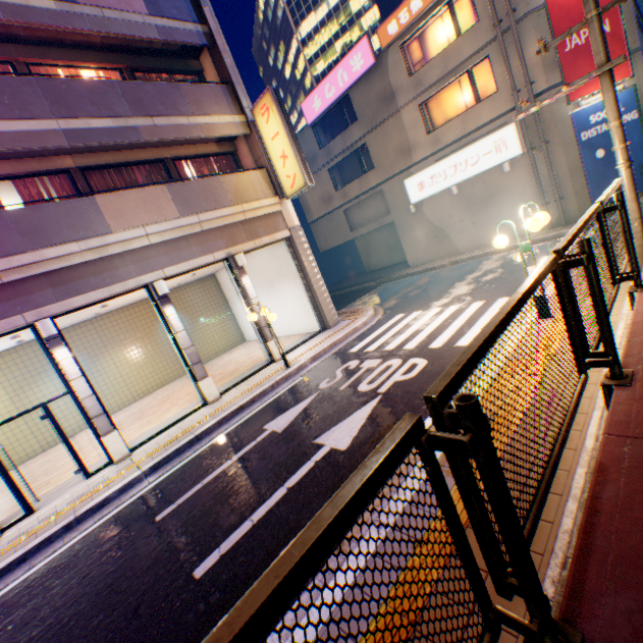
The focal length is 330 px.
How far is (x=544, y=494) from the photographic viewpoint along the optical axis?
2026 mm

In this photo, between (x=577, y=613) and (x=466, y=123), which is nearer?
(x=577, y=613)

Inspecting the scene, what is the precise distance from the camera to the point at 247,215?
12.0 meters

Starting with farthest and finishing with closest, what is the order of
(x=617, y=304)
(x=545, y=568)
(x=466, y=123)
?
(x=466, y=123), (x=617, y=304), (x=545, y=568)

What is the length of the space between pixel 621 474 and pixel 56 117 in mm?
12783

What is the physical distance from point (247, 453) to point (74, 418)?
11.8 metres

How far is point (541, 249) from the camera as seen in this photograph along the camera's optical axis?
13.5 meters

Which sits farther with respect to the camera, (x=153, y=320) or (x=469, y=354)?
(x=153, y=320)

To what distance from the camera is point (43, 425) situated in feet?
44.3

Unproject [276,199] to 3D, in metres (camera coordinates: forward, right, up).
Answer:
(12.87, -1.77, 4.82)

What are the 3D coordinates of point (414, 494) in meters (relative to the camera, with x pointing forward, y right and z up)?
(3.89, 1.11, -2.07)

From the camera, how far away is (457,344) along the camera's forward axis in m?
7.94

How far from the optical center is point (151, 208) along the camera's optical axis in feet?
32.4

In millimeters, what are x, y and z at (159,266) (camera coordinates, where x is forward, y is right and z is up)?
(10042, -4991, 1695)

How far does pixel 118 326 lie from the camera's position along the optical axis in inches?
614

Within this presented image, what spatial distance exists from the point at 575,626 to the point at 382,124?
72.5 ft

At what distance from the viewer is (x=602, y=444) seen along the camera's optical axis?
2.33 m

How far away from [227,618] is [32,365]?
17327mm

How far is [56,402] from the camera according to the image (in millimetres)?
13853

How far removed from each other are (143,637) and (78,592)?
2.02 m

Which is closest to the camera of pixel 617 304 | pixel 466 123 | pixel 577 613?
pixel 577 613

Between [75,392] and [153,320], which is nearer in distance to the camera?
[75,392]

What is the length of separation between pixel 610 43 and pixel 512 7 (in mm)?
4267
